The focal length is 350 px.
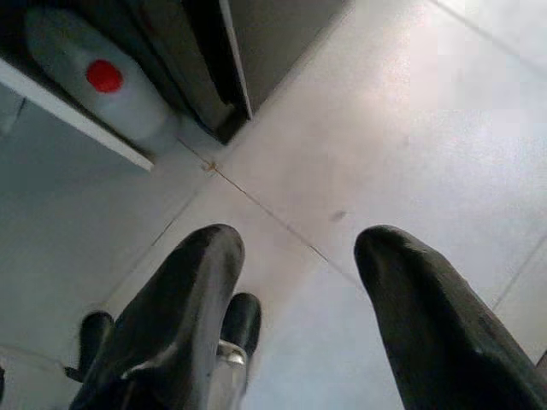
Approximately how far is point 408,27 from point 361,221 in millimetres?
426

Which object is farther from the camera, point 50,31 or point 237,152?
point 237,152

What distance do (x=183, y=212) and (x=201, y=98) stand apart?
24.6cm

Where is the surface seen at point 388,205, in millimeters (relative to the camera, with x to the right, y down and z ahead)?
(225, 5, 677)

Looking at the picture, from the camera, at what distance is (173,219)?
687mm

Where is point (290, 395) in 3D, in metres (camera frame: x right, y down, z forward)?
(0.031, 0.354, 0.637)

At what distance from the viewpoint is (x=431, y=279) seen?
0.226 ft

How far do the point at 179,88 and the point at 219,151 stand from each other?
0.634 ft

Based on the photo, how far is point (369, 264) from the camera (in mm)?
97

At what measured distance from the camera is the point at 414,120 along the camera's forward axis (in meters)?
0.699

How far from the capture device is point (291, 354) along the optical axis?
0.644m

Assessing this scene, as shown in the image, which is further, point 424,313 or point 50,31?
point 50,31

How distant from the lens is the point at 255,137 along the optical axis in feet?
2.294

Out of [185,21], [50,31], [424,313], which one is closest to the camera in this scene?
[424,313]

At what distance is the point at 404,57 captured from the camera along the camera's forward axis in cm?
71.8

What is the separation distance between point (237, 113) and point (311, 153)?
0.165m

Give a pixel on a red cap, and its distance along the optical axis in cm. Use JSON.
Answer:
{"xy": [105, 77], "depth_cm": 48.6}

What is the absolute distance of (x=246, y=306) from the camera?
2.084ft
